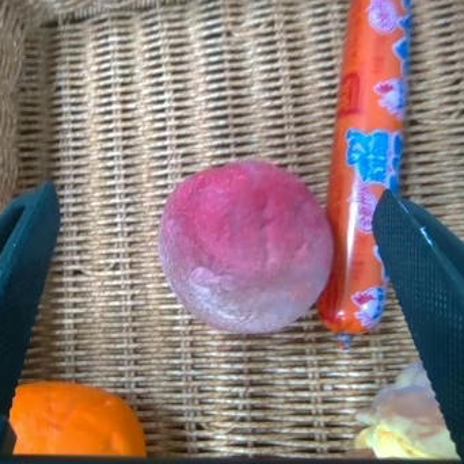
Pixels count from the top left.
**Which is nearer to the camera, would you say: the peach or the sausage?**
the peach

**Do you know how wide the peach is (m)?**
0.067 m

